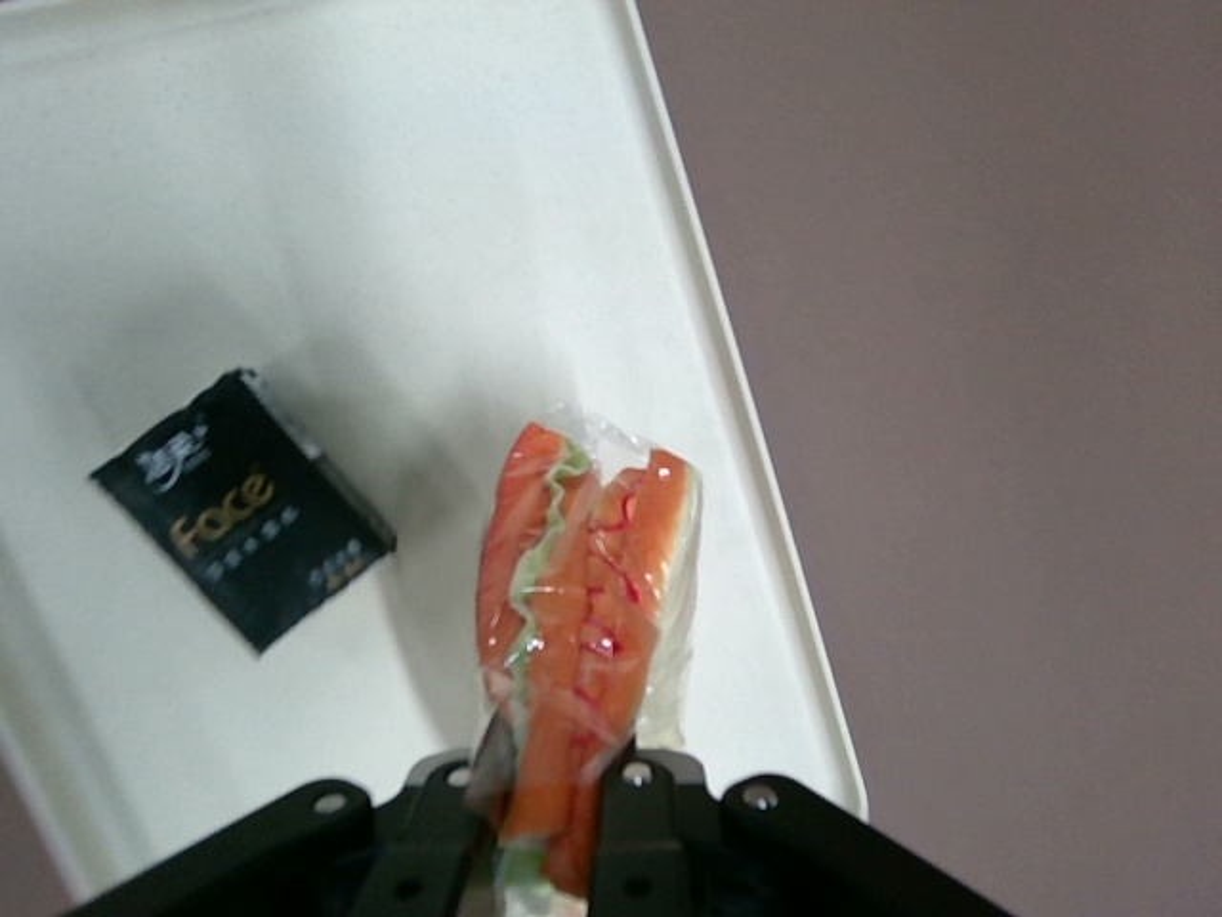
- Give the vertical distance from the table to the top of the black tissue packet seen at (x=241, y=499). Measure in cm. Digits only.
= 2.8
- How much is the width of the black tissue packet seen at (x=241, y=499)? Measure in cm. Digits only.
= 7.0
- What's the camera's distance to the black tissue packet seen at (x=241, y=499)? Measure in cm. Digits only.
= 21.7
